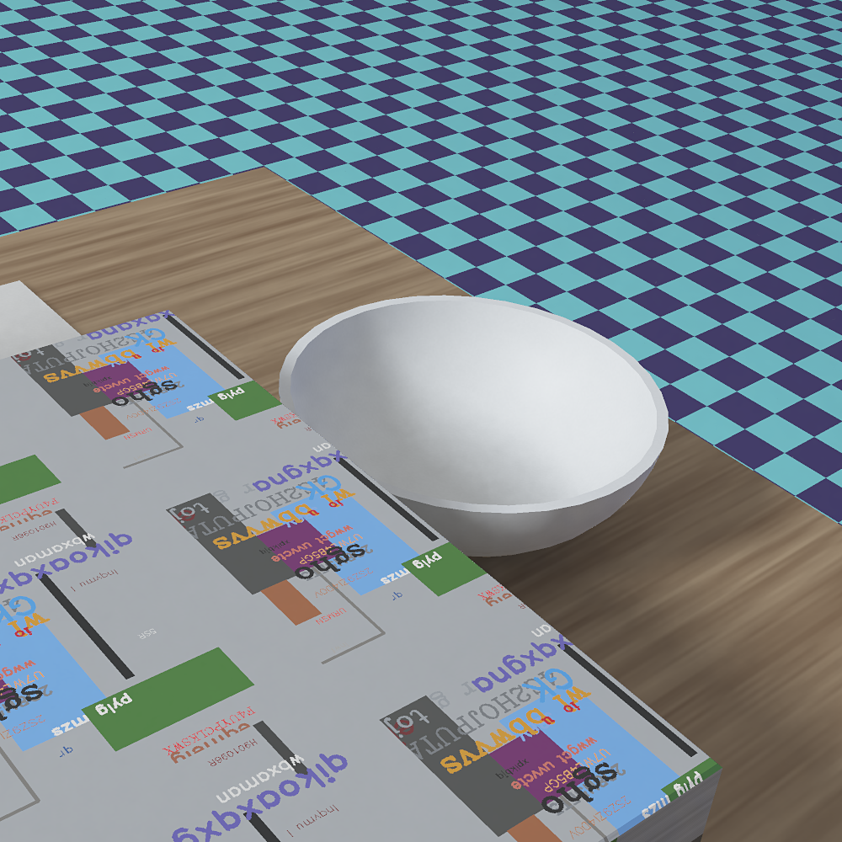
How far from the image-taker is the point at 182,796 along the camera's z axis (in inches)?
9.42

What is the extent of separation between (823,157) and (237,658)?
2.350 m

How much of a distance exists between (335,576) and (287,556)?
1.1 centimetres

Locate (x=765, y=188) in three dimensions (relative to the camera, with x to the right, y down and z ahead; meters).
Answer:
(0.546, -0.369, 2.332)

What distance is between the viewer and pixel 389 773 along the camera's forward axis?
24.7 cm

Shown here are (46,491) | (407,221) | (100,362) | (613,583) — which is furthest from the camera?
(407,221)

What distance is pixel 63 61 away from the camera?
249.7cm

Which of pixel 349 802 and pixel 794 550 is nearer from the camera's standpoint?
pixel 349 802

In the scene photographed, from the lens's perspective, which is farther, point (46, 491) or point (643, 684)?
point (643, 684)

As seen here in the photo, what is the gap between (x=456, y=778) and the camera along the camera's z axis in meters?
0.248

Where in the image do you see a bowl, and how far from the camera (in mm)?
[482, 415], 424 mm

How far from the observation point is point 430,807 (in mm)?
242

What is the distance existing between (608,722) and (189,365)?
138 millimetres

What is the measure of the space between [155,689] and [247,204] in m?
0.306

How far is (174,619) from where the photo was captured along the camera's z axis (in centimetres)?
27.4

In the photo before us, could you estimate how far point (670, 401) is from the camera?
1.785 metres

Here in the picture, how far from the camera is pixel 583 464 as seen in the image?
1.326 ft

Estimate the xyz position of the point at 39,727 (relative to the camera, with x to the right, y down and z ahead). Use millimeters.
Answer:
(-65, 52, 249)
